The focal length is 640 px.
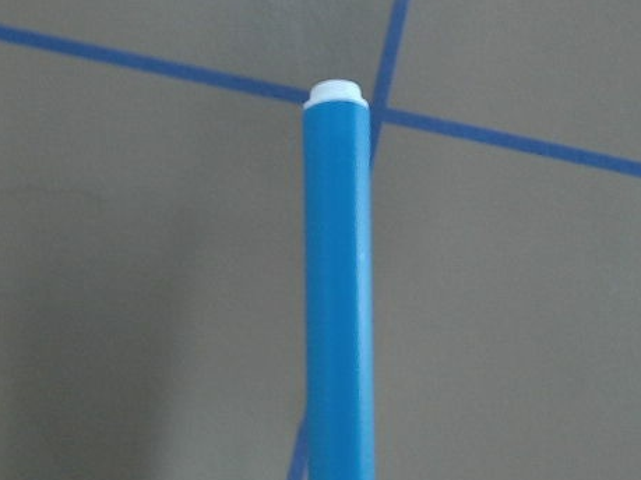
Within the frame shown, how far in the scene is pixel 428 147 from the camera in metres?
0.420

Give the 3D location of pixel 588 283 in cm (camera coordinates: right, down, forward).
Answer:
(17.3, 2.9, 42.6)

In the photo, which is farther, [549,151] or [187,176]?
[549,151]

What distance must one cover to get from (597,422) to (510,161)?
17.8cm

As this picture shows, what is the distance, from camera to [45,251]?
38.4 cm

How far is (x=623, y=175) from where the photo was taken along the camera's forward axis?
43.4 centimetres

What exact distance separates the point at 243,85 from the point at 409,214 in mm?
132

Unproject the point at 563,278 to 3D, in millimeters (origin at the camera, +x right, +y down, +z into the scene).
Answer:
(156, 25, 424)

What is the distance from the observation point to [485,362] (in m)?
0.412

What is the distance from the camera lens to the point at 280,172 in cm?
40.6

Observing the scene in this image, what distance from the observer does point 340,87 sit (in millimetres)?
155

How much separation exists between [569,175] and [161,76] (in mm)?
268

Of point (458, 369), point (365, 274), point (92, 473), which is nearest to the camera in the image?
point (365, 274)

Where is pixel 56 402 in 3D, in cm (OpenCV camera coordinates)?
(-16.0, 9.8, 37.7)

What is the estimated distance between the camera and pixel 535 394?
0.416 m

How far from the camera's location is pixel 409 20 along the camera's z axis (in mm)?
422

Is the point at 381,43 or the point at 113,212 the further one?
the point at 381,43

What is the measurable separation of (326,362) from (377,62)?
1.008 feet

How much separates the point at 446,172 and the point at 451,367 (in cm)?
12.4

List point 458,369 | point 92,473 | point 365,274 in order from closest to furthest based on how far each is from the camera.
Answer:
point 365,274, point 92,473, point 458,369

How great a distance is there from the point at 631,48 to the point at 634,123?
5.0 centimetres

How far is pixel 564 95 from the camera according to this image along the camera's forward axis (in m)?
0.431

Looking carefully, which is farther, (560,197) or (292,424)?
(560,197)
